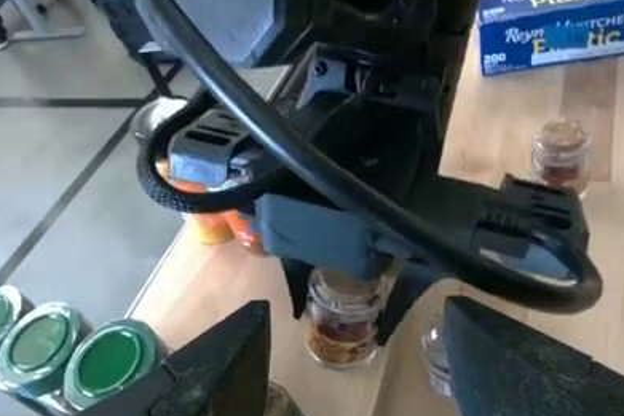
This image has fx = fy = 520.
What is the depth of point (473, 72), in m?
0.532
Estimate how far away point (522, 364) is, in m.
0.073
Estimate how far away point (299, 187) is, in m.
0.158
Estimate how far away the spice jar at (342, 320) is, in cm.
26.4
